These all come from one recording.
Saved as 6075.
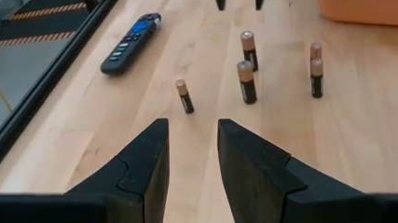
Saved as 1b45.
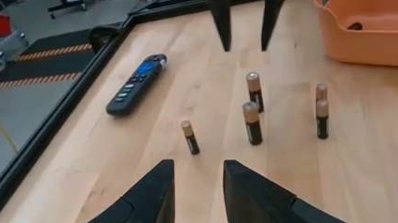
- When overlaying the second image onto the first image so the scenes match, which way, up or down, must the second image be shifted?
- up
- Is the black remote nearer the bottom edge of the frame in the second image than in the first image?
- yes
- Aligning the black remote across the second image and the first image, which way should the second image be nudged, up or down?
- up
